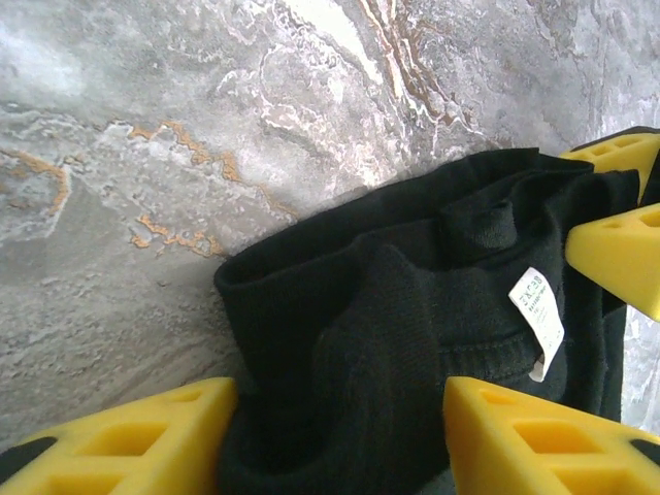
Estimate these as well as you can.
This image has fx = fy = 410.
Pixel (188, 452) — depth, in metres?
0.065

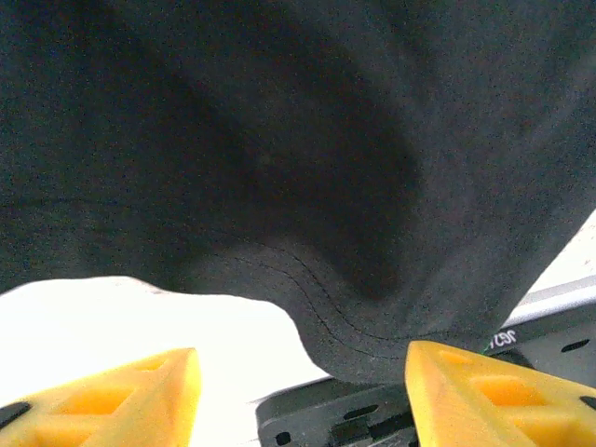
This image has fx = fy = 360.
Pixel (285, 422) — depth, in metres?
0.153

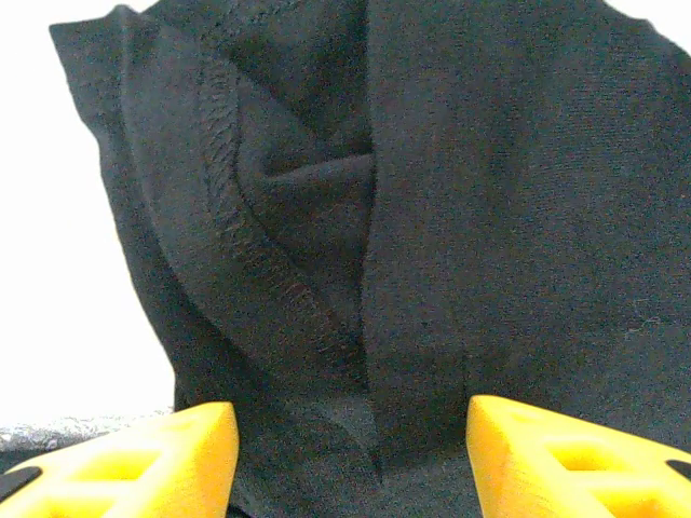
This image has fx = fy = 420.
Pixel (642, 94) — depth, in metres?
0.099

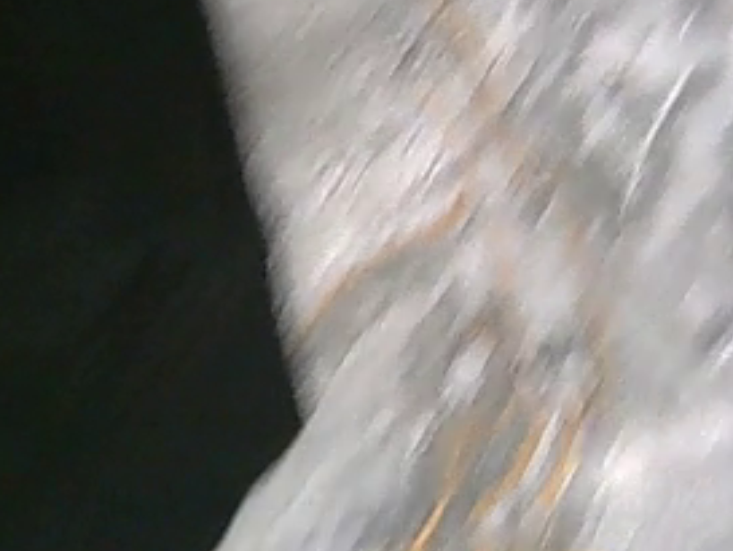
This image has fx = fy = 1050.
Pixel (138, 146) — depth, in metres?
0.137

